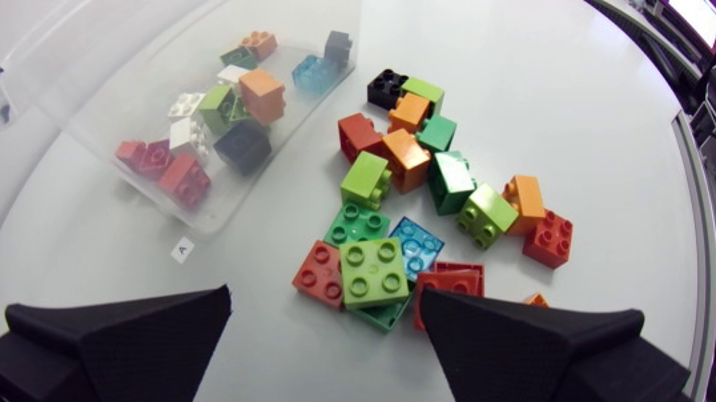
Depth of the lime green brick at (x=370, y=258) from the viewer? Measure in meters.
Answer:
That's 0.148 meters.
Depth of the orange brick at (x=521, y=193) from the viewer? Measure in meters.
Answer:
That's 0.165 meters.
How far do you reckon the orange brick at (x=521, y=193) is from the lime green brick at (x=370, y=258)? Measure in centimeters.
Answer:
11.2 centimeters
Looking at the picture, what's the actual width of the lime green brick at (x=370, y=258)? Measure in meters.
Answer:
Just about 0.030 meters.
